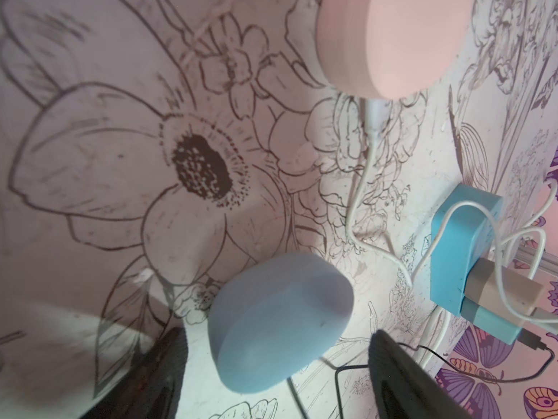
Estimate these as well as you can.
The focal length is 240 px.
From the lens, the spot at pixel (363, 388) is about 27.7 centimetres away.
The nearer to the camera, of the spot at pixel (44, 37) and the spot at pixel (492, 169), is the spot at pixel (44, 37).
In camera coordinates, the spot at pixel (248, 231) has a depth of 9.8 centimetres.
From the camera's viewpoint, the closer of the spot at pixel (20, 296) and the spot at pixel (353, 225) is the spot at pixel (20, 296).
